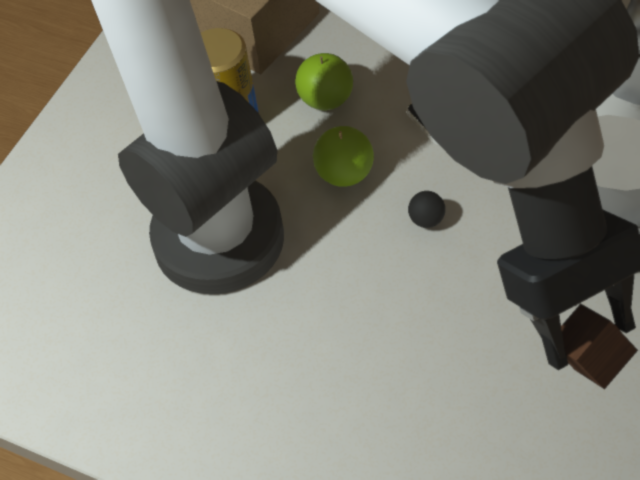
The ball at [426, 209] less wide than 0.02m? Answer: No.
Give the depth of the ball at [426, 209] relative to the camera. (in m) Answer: 1.44m.
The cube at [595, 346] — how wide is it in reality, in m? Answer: 0.05m.
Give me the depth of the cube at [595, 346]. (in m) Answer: 1.01m.
